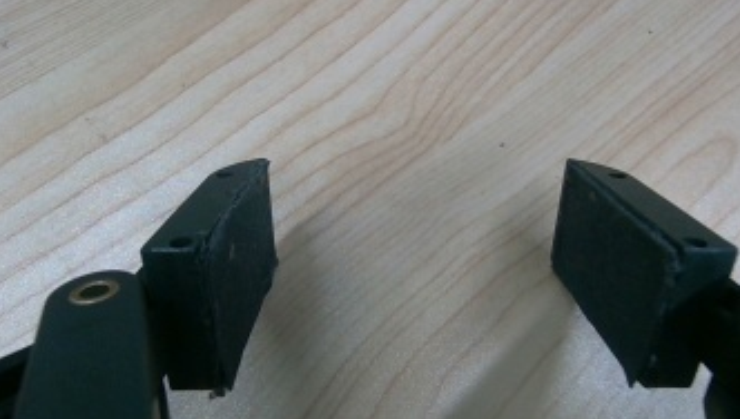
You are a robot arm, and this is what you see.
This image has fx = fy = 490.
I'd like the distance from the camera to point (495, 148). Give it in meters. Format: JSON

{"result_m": 0.119}

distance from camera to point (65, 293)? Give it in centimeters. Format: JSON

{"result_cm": 6.7}

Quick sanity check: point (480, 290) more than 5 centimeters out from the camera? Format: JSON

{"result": true}

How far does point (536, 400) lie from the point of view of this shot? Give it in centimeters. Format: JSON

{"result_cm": 9.3}

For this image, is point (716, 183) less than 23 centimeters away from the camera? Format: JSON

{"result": true}

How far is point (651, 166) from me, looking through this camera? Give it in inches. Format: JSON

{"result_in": 4.6}

